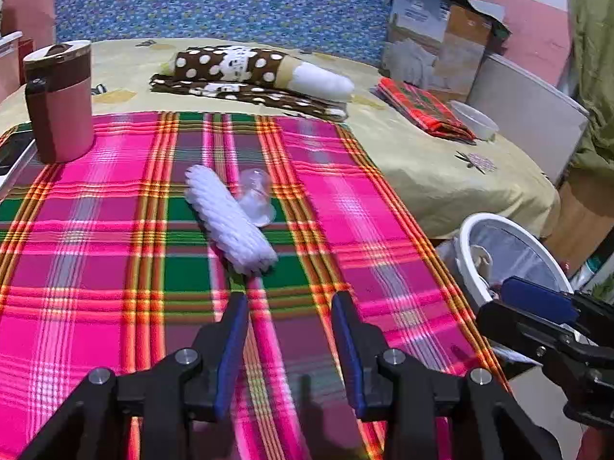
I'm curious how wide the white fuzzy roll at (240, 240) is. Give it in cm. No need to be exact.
3 cm
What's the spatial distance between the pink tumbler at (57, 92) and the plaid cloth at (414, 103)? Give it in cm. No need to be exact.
96 cm
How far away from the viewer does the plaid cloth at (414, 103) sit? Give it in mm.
869 mm
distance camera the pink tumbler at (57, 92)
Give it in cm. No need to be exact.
21 cm
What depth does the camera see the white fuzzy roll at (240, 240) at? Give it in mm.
210 mm
